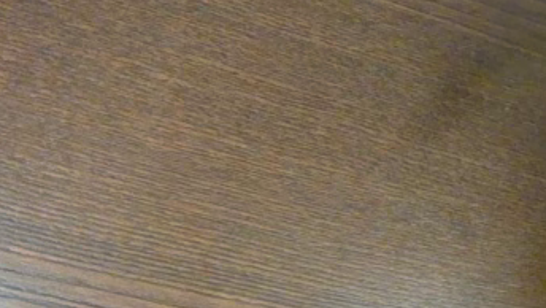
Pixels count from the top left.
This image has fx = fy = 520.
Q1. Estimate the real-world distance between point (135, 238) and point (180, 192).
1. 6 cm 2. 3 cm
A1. 2

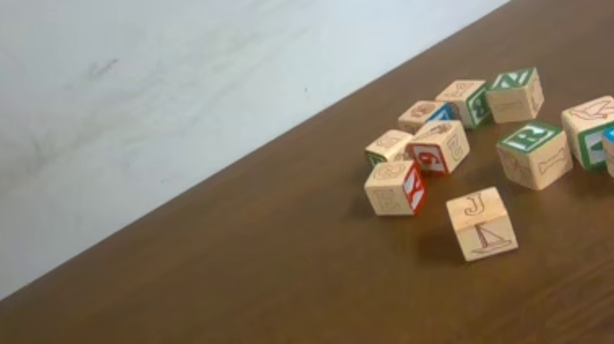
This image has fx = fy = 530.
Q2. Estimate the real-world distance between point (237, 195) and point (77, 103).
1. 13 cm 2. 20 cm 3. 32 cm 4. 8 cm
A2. 2

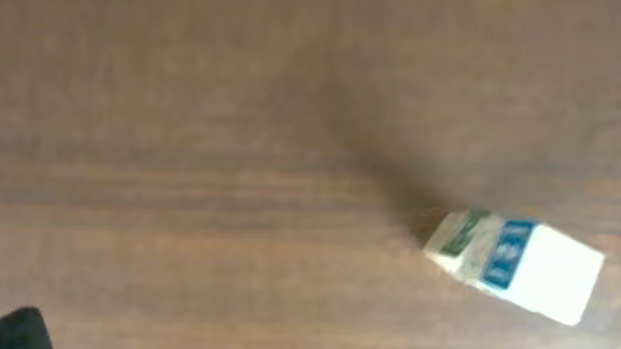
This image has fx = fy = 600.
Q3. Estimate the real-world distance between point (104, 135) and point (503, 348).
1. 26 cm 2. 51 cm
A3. 1

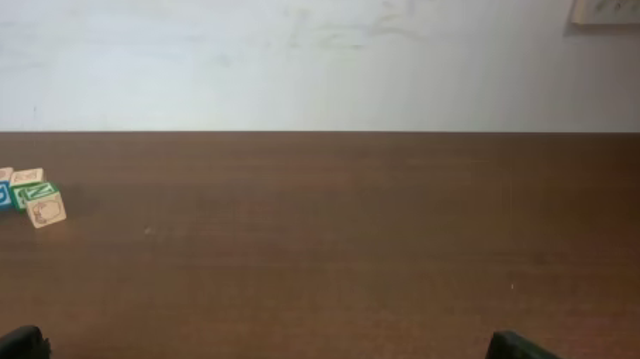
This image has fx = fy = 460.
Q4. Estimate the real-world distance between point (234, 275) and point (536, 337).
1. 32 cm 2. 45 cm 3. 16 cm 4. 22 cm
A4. 4

